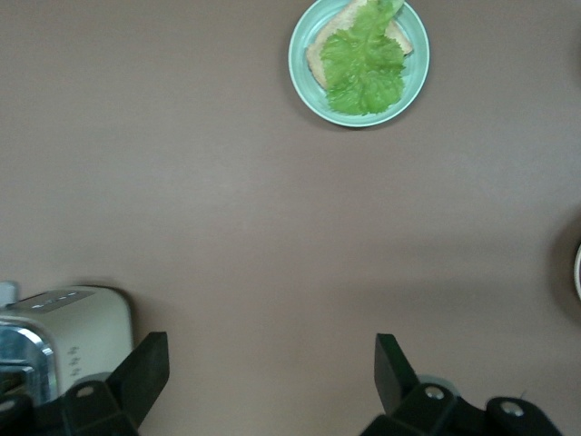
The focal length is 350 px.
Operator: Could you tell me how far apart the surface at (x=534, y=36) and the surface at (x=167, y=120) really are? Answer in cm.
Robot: 55.9 centimetres
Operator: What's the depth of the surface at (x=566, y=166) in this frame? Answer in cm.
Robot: 51.4 centimetres
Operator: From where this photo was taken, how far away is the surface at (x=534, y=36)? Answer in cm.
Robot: 51.0 centimetres
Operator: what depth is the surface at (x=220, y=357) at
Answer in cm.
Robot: 55.2 centimetres
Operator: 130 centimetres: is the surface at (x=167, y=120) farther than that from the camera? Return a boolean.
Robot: False
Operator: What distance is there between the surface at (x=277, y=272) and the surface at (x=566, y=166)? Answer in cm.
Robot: 45.6 centimetres
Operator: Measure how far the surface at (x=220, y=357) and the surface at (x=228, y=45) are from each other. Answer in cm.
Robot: 48.2 centimetres
